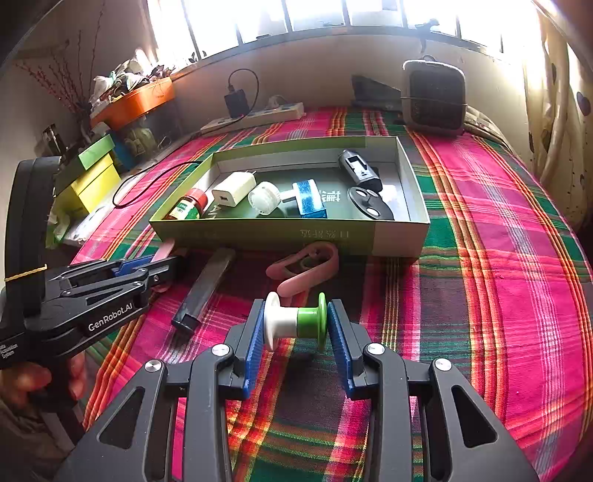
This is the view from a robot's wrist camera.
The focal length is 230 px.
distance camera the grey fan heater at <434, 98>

roughly 25.4 cm

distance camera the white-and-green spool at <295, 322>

roughly 11.2 cm

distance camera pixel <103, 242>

roughly 26.7 cm

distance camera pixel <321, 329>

roughly 10.8 cm

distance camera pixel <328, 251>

roughly 15.2 cm

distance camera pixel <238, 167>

roughly 28.9 cm

